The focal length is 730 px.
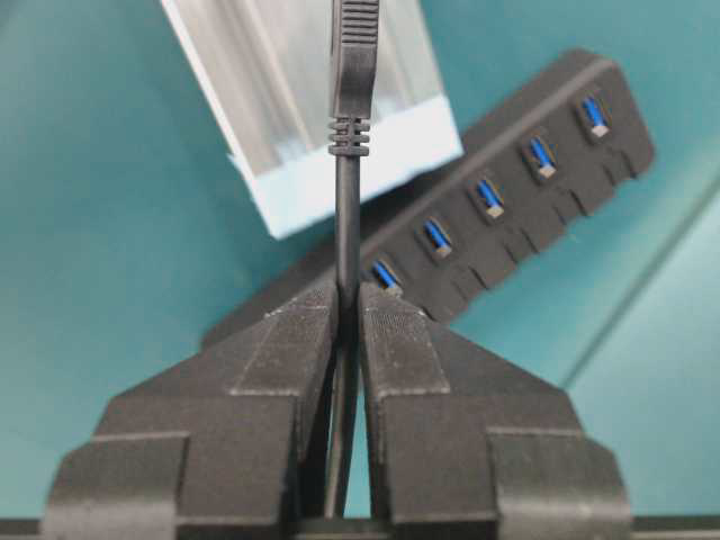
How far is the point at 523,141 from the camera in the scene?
22.6 cm

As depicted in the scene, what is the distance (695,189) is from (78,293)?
22.7 centimetres

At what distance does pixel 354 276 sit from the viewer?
159mm

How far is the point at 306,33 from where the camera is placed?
18.7 centimetres

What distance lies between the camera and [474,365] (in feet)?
0.325

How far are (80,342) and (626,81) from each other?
0.192 m

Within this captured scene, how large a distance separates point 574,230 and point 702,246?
62mm

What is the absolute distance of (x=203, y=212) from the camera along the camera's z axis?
0.229 m

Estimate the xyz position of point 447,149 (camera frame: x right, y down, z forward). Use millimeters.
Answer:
(26, -38, 210)

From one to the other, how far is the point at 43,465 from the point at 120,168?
0.111 meters

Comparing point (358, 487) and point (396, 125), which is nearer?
point (396, 125)

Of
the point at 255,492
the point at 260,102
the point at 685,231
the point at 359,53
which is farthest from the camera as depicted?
the point at 685,231

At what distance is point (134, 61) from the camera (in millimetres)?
204

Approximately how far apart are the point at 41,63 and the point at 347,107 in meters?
0.098

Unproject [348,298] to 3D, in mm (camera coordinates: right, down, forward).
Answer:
(-2, 4, 159)

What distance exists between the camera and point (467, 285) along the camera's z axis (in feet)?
0.810

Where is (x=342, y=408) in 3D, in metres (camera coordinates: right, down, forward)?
(-0.003, 0.029, 0.164)

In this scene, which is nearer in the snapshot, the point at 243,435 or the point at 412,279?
the point at 243,435

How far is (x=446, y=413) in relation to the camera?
0.081 m

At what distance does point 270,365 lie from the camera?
0.100m

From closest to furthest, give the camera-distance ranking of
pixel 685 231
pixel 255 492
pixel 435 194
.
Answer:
pixel 255 492, pixel 435 194, pixel 685 231

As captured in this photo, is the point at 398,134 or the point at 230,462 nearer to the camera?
the point at 230,462

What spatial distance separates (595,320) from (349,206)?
17.3cm
